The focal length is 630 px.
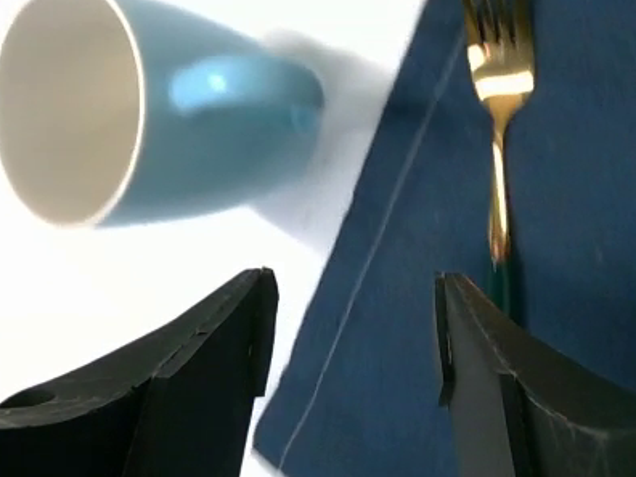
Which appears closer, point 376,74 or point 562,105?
point 562,105

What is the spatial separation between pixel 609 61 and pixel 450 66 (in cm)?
5.7

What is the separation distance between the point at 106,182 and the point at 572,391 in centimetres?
21.0

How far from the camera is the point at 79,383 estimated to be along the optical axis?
87 mm

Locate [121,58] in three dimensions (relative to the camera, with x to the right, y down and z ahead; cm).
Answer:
(-7.6, -7.0, 24.7)

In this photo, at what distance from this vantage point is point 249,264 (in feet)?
0.987

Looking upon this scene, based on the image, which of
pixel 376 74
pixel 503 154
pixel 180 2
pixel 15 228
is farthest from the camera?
pixel 15 228

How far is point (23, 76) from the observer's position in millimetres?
231

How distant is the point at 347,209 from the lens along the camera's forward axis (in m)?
0.263

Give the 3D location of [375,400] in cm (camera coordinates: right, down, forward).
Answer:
(2.4, 6.7, 26.3)

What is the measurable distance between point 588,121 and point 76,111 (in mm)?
190

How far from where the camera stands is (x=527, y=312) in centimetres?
22.1

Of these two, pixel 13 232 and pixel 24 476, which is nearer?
pixel 24 476

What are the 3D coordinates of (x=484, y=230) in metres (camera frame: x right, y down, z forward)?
(0.061, -0.003, 0.228)

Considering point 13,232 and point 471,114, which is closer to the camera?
point 471,114

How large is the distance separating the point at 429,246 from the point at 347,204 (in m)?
0.042

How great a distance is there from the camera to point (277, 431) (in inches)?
11.64

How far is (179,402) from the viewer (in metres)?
0.091

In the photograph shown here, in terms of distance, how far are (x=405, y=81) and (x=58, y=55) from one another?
12.8cm

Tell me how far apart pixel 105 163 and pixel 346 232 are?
100mm

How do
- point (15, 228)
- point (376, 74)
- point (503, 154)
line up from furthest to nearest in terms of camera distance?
point (15, 228) > point (376, 74) > point (503, 154)

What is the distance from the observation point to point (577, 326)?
211 mm

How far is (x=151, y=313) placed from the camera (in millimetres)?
346
